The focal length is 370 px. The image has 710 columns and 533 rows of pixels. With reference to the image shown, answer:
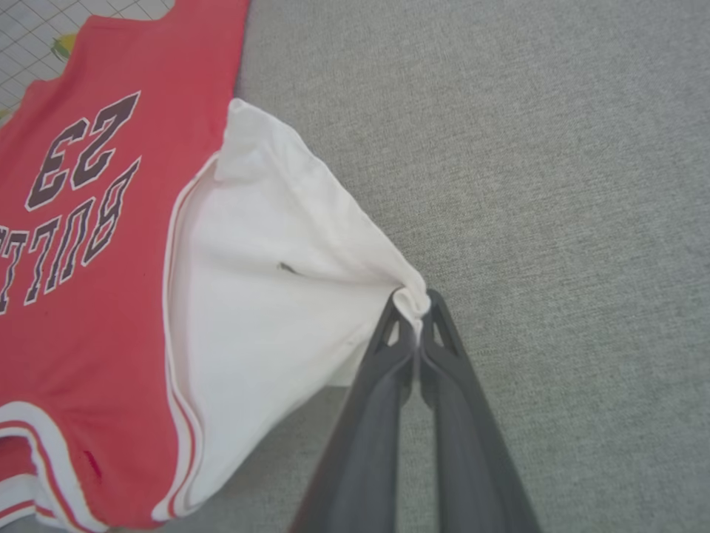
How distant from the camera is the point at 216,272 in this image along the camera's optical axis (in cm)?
18.7

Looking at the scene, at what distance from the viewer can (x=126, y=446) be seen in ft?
0.588

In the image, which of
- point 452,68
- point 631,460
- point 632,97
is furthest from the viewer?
point 452,68

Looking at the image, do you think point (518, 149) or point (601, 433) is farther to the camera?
point (518, 149)

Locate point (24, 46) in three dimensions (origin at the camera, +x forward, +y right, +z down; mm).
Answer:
(867, -743, -496)

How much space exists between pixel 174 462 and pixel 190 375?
0.036 meters

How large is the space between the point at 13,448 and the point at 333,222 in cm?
22.1

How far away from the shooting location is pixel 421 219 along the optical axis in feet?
0.521

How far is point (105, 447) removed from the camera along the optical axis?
0.184 meters

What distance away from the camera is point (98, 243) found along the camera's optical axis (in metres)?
0.239

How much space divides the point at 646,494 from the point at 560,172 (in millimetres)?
119

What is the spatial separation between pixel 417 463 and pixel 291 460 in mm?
55

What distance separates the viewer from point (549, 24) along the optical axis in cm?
17.0

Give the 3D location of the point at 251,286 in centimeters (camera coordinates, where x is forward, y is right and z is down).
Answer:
(17.5, -4.7, 0.9)

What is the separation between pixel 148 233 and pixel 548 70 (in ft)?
0.744

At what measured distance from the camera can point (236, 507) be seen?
16.0cm

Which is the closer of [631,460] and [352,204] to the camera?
[631,460]

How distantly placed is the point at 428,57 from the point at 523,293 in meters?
0.138

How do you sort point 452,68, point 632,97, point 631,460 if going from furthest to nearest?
1. point 452,68
2. point 632,97
3. point 631,460

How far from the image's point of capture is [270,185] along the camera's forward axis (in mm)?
186

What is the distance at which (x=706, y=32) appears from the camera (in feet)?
0.455

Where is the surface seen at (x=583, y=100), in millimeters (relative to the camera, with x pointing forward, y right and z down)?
(149, 101, -74)
